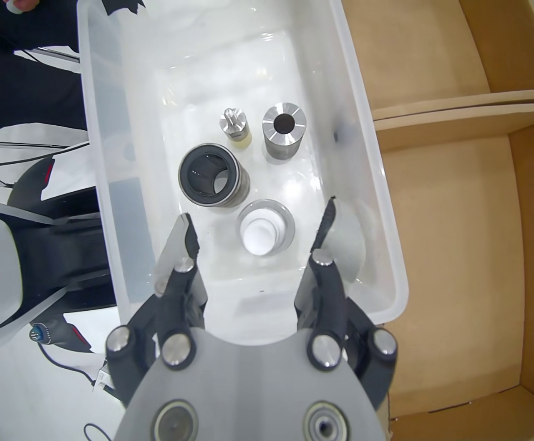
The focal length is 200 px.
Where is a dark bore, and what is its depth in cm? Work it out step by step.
Position in the image: (283, 129)
Endpoints: (273, 126), (294, 121)
Size in the image = √((294 − 273)² + (126 − 121)²) = 22 px
Actual size ≈ 1.9 cm
Depth = focal length × actual size / size in the image = 200 × 1.9 / 22 = 17.3 cm
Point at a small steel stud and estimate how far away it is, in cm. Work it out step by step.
Position in the image: (235, 125)
Endpoints: (224, 110), (245, 137)
Size in the image = √((245 − 224)² + (137 − 110)²) = 34 px
Actual size ≈ 3.1 cm
Depth = focal length × actual size / size in the image = 200 × 3.1 / 34 = 18.2 cm
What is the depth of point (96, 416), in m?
0.817
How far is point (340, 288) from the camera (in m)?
0.078
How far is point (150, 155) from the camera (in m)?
0.238
